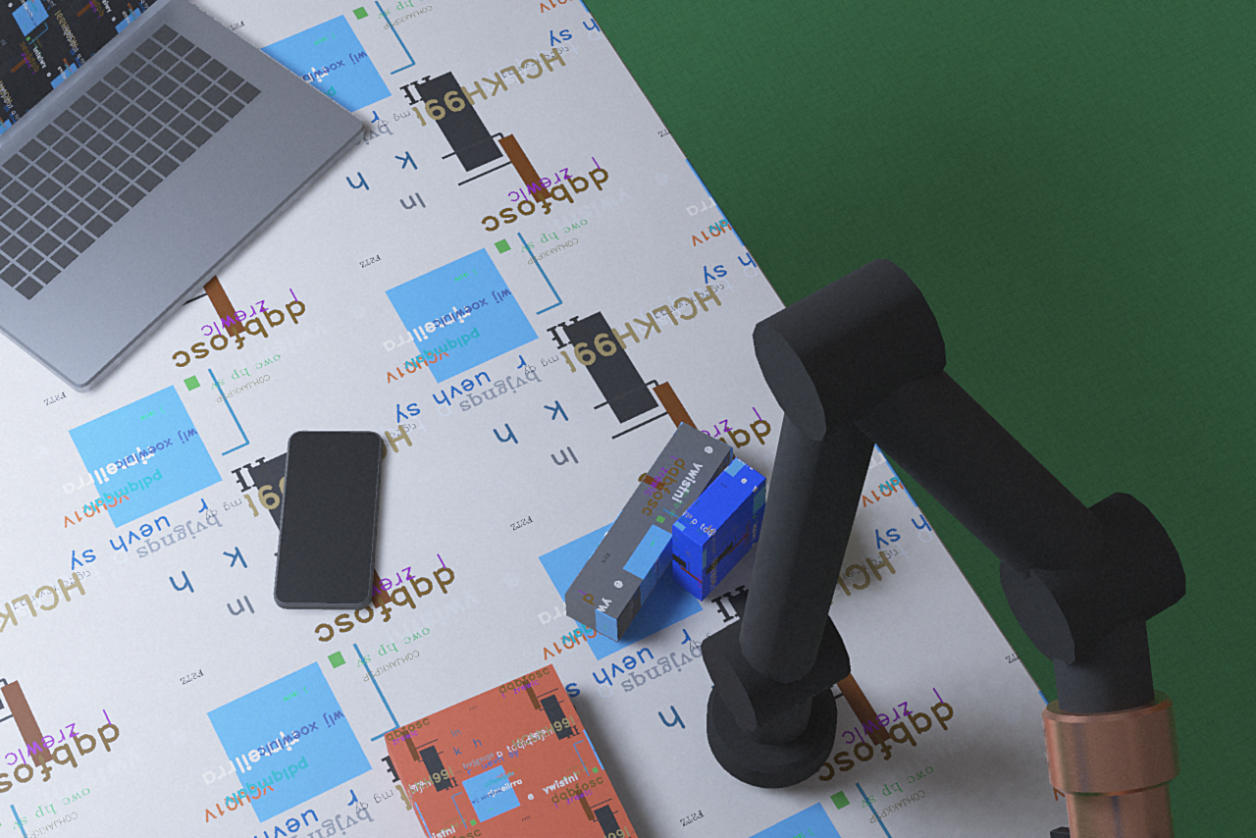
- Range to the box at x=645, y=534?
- 7 ft
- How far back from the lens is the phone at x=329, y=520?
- 7 ft
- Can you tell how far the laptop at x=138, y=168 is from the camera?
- 7 ft
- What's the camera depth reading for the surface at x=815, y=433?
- 5 ft
